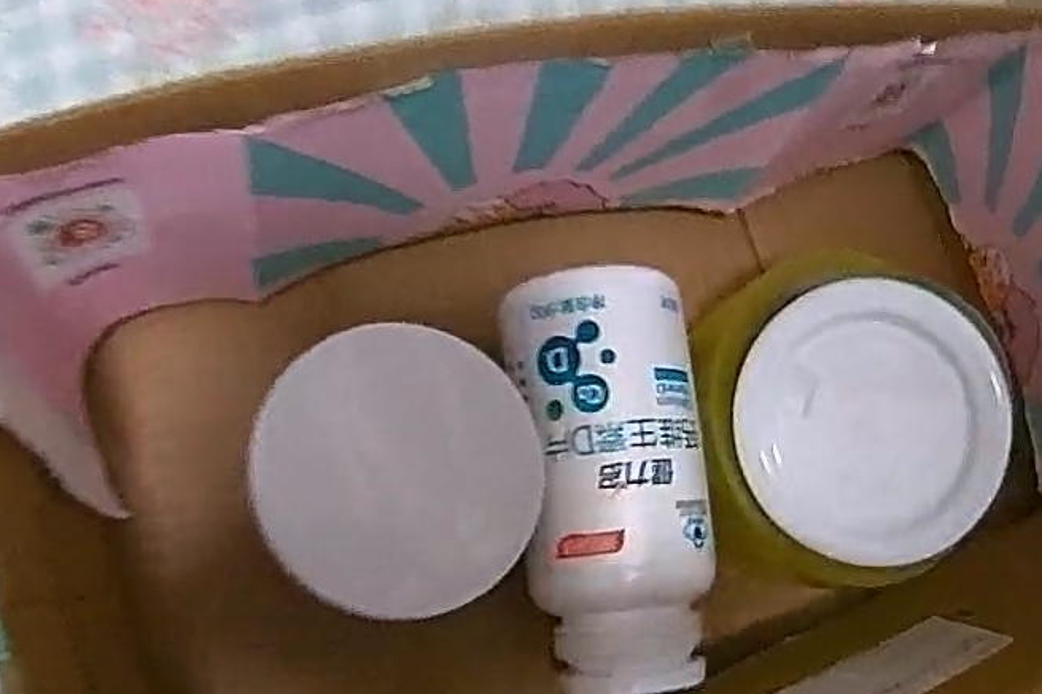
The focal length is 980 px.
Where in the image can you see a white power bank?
I don't see the white power bank anywhere in the frame.
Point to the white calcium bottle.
(608, 484)
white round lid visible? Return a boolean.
true
